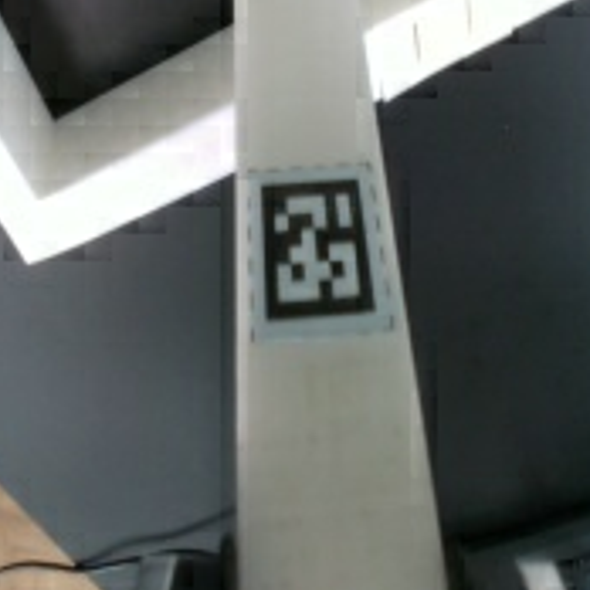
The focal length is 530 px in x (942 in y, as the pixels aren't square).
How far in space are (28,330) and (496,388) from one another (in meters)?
0.311

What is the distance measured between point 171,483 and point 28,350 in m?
0.125

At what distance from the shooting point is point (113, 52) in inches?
9.60

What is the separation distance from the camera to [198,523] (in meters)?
0.458

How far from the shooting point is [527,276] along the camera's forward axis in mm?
326

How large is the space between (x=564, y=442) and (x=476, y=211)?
187 millimetres

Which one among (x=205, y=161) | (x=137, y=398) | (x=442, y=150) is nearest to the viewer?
(x=205, y=161)

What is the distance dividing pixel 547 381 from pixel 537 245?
0.298ft

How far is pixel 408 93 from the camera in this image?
26.0 cm

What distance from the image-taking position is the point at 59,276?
31.0 cm

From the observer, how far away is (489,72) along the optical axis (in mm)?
256

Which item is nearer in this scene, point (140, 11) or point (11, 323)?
point (140, 11)

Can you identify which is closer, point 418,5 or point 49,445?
point 418,5

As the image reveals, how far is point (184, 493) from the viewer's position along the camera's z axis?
0.431 metres

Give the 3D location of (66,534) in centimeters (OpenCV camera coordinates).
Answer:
(-19.3, 11.3, 45.6)

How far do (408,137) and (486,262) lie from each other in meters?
0.081

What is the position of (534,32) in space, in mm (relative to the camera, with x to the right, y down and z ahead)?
(110, -68, 247)

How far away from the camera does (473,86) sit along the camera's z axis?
0.851 feet

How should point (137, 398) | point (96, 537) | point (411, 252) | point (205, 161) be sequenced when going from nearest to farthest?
1. point (205, 161)
2. point (411, 252)
3. point (137, 398)
4. point (96, 537)

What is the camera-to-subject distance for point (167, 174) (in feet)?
0.775

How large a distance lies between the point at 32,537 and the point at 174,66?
2.390 meters

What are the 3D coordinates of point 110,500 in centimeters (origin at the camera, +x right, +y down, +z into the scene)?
(-14.8, 9.2, 43.1)

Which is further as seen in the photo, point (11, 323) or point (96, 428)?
point (96, 428)
